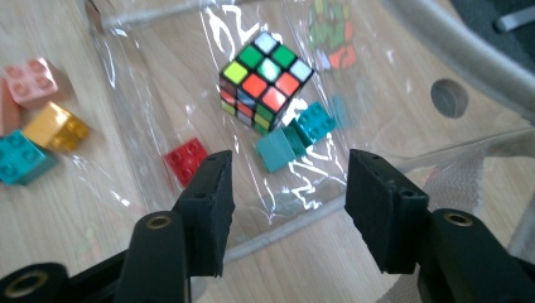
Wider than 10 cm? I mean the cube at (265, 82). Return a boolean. False
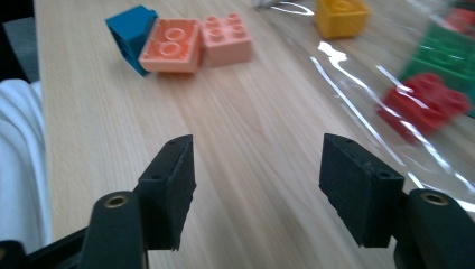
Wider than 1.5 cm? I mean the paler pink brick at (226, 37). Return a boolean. True
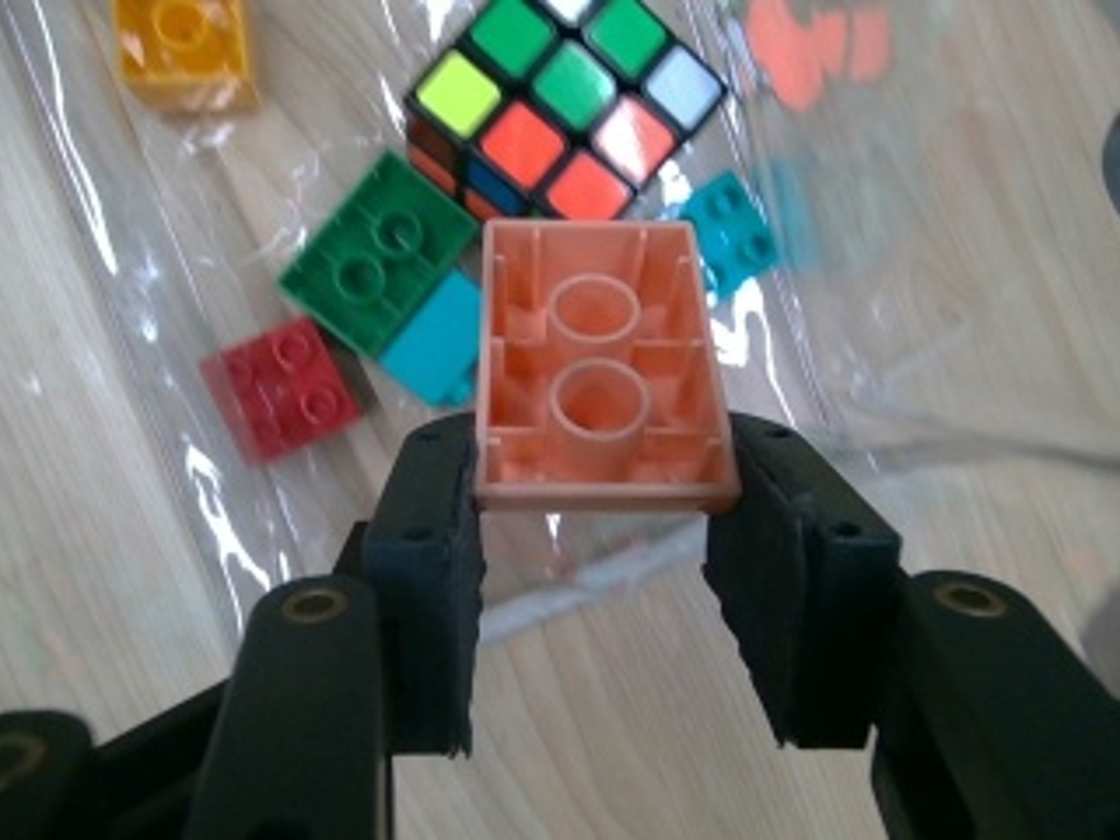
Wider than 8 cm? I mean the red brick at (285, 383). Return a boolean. False
